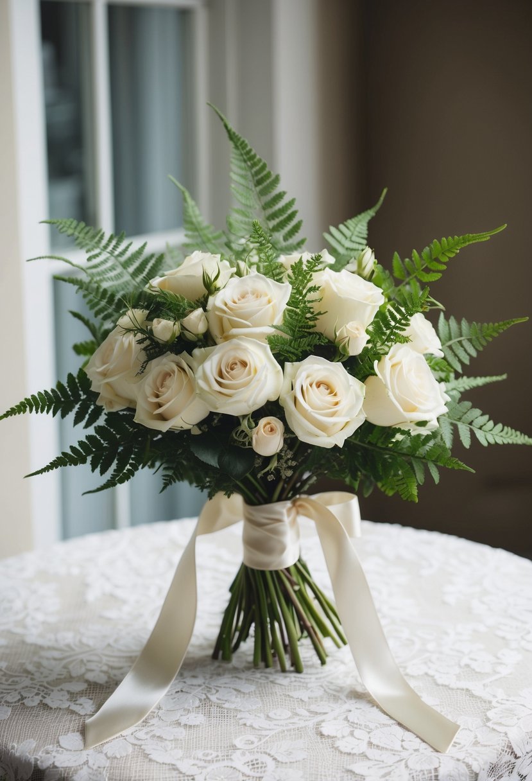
* **width of the bundled stems:** 9.4 centimetres
* **the ribbon tail near (372, 633)_width:** 2.7 centimetres
* **width across the white rose bloom near (321, 401):** 6.4 centimetres
* **depth reading for the green leaf near (257, 200):** 97.3 centimetres
